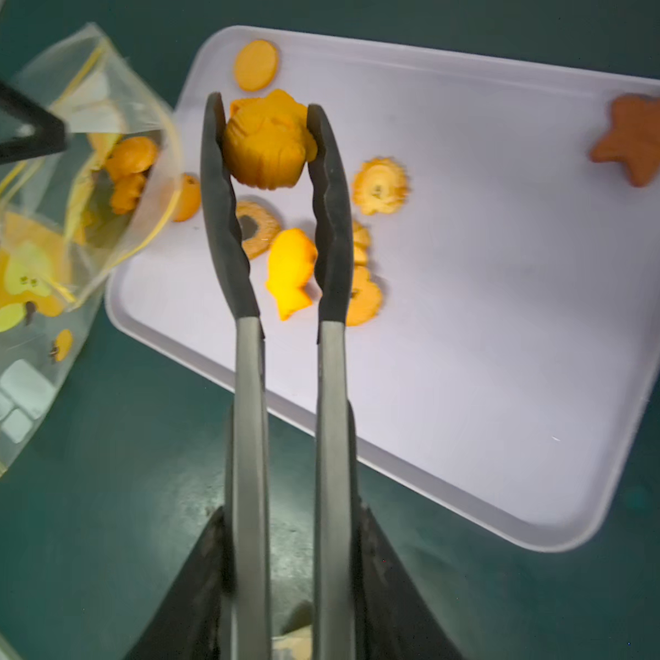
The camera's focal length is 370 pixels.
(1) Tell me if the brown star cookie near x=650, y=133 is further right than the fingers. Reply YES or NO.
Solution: YES
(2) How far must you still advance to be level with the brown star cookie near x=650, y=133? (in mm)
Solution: 183 mm
